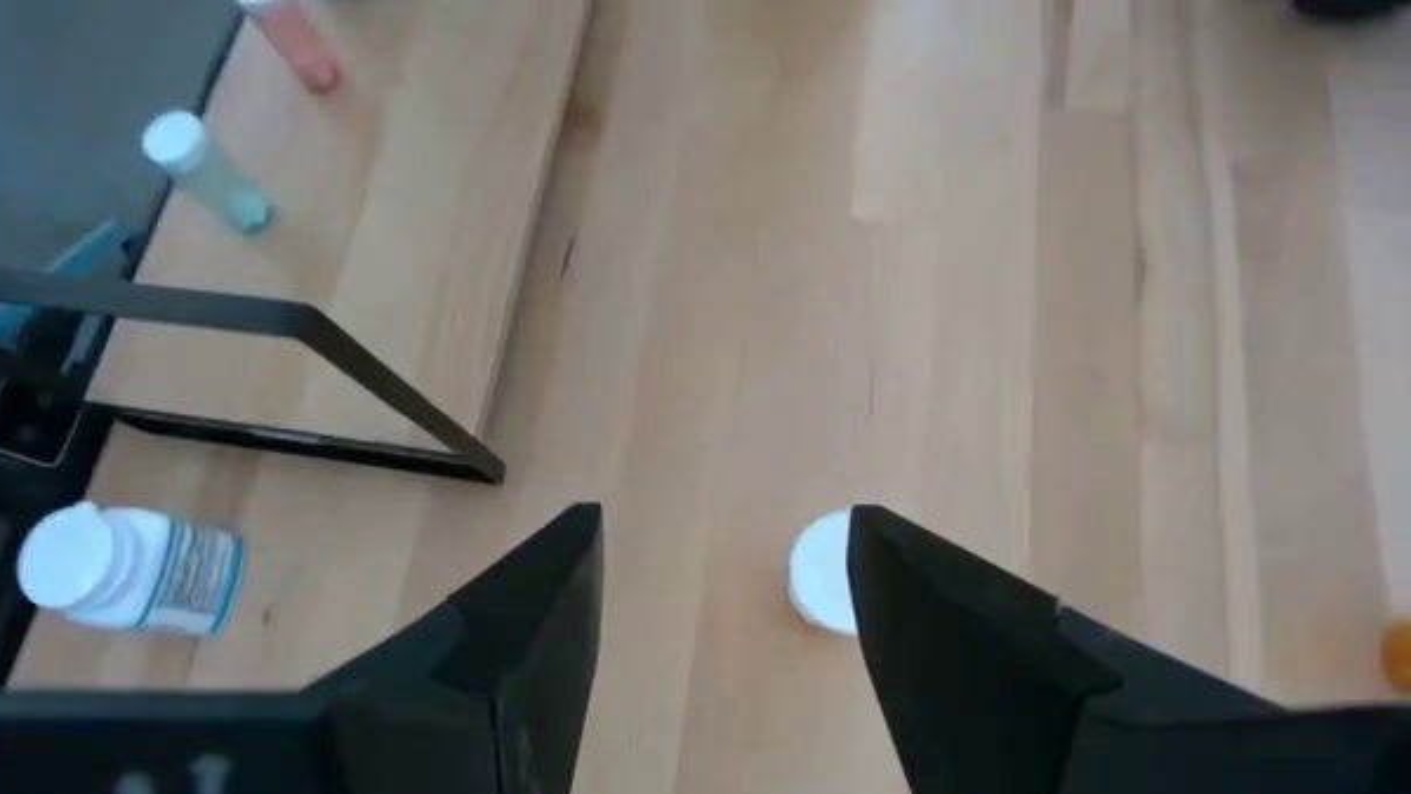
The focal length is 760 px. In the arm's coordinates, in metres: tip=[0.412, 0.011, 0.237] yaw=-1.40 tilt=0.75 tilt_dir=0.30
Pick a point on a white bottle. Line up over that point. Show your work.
White bottle: pixel (126, 566)
Where the gripper would land: (745, 667)
Error right in the picture ≈ -0.245 m
Error up in the picture ≈ 0.033 m
Picture right, in the arm's axes = (cos(yaw), sin(yaw)) = (cos(-1.40), sin(-1.40)) = (0.170, -0.985)
Picture up, in the arm's axes = (-sin(yaw), cos(yaw)) = (0.985, 0.170)
Move = error right × picture right + error up × picture up = -0.245 × (0.170, -0.985) + 0.033 × (0.985, 0.170) = (-0.009, 0.247) m
Goal = tip + move = (0.412, 0.011) + (-0.009, 0.247) = (0.403, 0.258) m
Length of the move = √((-0.009)² + 0.247²) = 0.247 m
Already lined up (within 0.02 m)? 0.247 ≥ 0.02, so no
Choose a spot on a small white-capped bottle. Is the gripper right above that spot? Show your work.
Small white-capped bottle: pixel (182, 149)
Where the gripper would land: (745, 667)
Error right in the picture ≈ -0.234 m
Error up in the picture ≈ 0.205 m
Picture right, in the arm's axes = (cos(yaw), sin(yaw)) = (cos(-1.40), sin(-1.40)) = (0.170, -0.985)
Picture up, in the arm's axes = (-sin(yaw), cos(yaw)) = (0.985, 0.170)
Move = error right × picture right + error up × picture up = -0.234 × (0.170, -0.985) + 0.205 × (0.985, 0.170) = (0.162, 0.265) m
Goal = tip + move = (0.412, 0.011) + (0.162, 0.265) = (0.574, 0.276) m
Length of the move = √(0.162² + 0.265²) = 0.311 m
Lined up (within 0.02 m)? 0.311 ≥ 0.02, so no
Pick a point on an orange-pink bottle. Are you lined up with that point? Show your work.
Orange-pink bottle: pixel (293, 48)
Where the gripper would land: (745, 667)
Error right in the picture ≈ -0.219 m
Error up in the picture ≈ 0.296 m
Picture right, in the arm's axes = (cos(yaw), sin(yaw)) = (cos(-1.40), sin(-1.40)) = (0.170, -0.985)
Picture up, in the arm's axes = (-sin(yaw), cos(yaw)) = (0.985, 0.170)
Move = error right × picture right + error up × picture up = -0.219 × (0.170, -0.985) + 0.296 × (0.985, 0.170) = (0.254, 0.266) m
Goal = tip + move = (0.412, 0.011) + (0.254, 0.266) = (0.666, 0.277) m
Length of the move = √(0.254² + 0.266²) = 0.368 m
Lined up (within 0.02 m)? 0.368 ≥ 0.02, so no
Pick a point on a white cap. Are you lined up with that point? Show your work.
White cap: pixel (69, 545)
Where the gripper would land: (745, 667)
Error right in the picture ≈ -0.262 m
Error up in the picture ≈ 0.039 m
Picture right, in the arm's axes = (cos(yaw), sin(yaw)) = (cos(-1.40), sin(-1.40)) = (0.170, -0.985)
Picture up, in the arm's axes = (-sin(yaw), cos(yaw)) = (0.985, 0.170)
Move = error right × picture right + error up × picture up = -0.262 × (0.170, -0.985) + 0.039 × (0.985, 0.170) = (-0.006, 0.265) m
Goal = tip + move = (0.412, 0.011) + (-0.006, 0.265) = (0.406, 0.276) m
Length of the move = √((-0.006)² + 0.265²) = 0.265 m
Lined up (within 0.02 m)? 0.265 ≥ 0.02, so no
